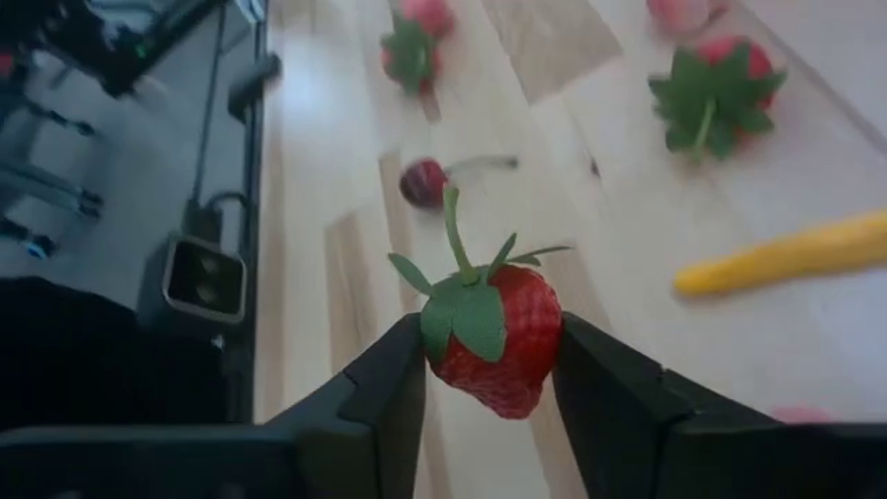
Prompt: Quick one: fingertip distance to the strawberry at (495, 340) in centimetres? Round it.
Response: About 2 cm.

